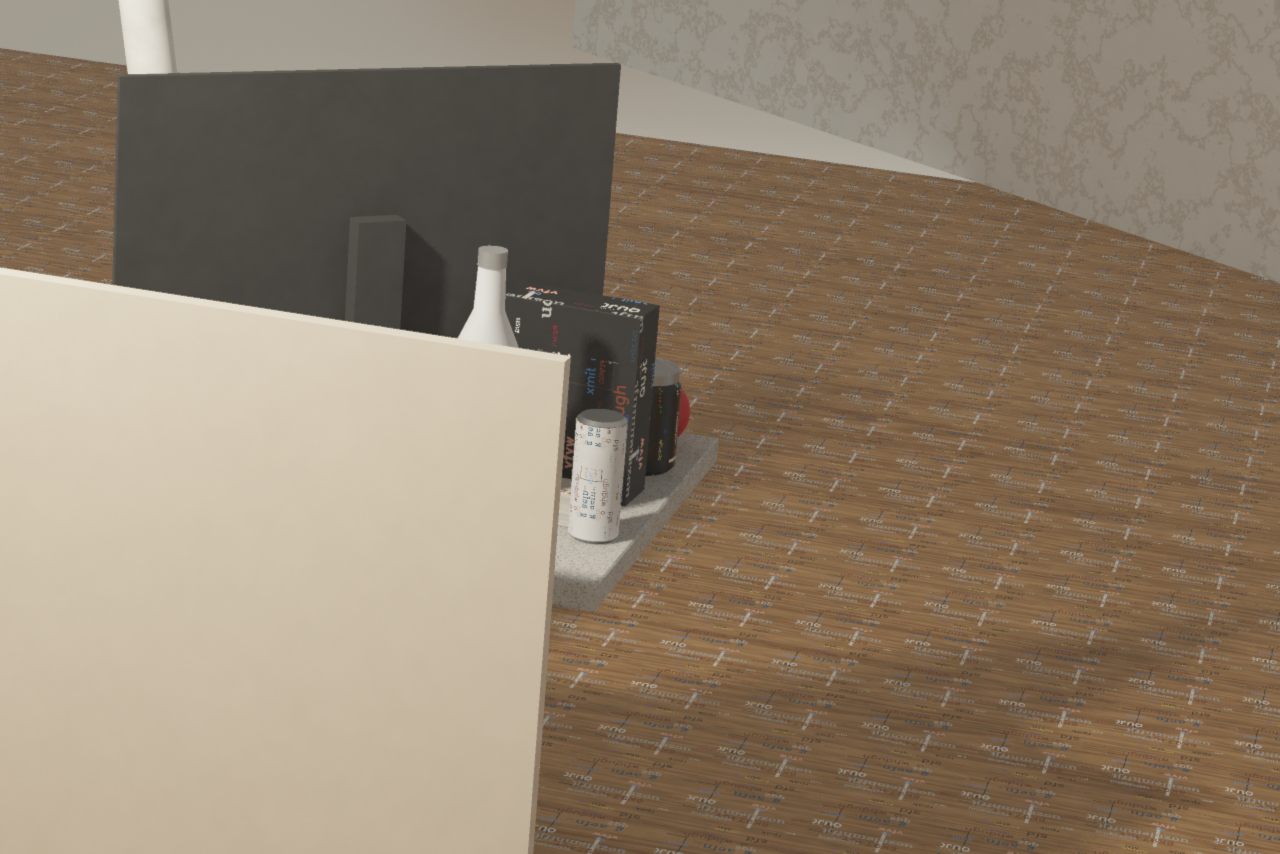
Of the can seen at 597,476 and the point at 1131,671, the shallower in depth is the can seen at 597,476.
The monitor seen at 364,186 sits 3.22 metres from the camera.
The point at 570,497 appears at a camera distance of 3.16 metres.
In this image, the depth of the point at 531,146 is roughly 3.30 metres.
